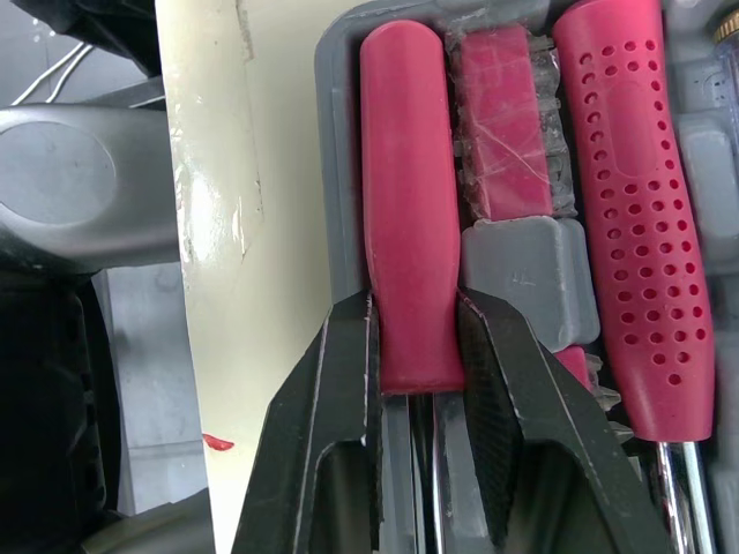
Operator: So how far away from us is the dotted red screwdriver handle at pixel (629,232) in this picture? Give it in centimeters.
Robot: Somewhere near 9.6 centimeters.
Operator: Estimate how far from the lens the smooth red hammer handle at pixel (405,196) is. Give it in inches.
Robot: Somewhere near 3.7 inches.
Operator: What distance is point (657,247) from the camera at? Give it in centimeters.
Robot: Around 9.5 centimeters.
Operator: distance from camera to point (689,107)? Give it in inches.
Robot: Looks like 4.0 inches.
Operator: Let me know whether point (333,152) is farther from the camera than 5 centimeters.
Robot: Yes
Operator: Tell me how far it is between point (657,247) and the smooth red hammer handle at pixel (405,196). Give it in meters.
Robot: Roughly 0.055 meters.
